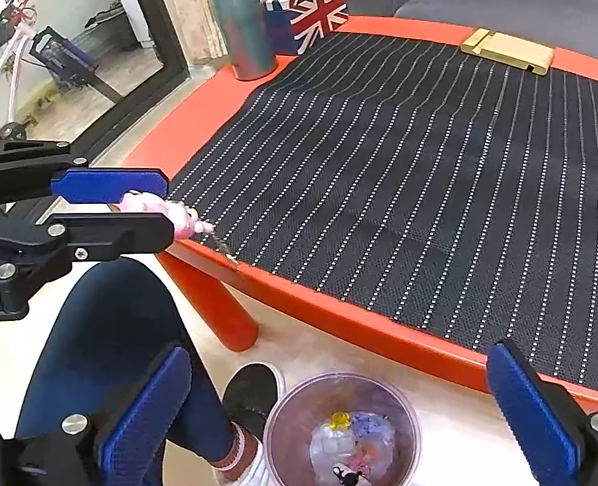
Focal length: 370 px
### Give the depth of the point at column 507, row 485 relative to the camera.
approximately 48.0 cm

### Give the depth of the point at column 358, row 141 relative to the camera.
approximately 36.4 cm

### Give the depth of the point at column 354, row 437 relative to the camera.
approximately 58.4 cm

